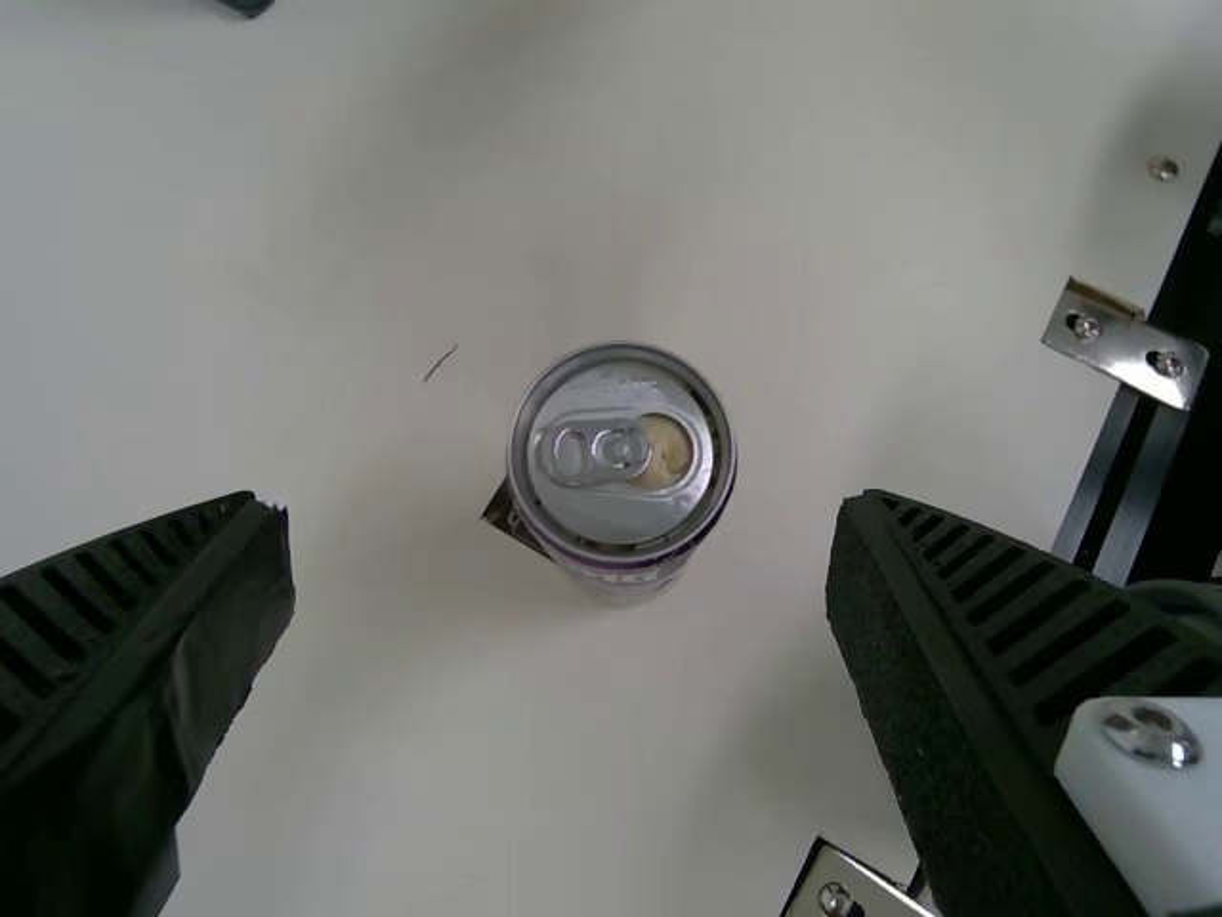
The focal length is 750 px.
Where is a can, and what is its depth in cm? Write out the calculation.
Location: (621, 463)
Opposite edges: (540, 544), (704, 380)
Apparent span = sqrt((704 - 540)^2 + (544 - 380)^2) = 232 px
Physical span: about 5.6 cm
Depth = focal length * physical span / apparent span = 750 * 5.6 / 232 = 18.1 cm
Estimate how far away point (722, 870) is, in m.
0.29
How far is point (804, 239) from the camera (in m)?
0.36
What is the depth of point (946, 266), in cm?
35.6
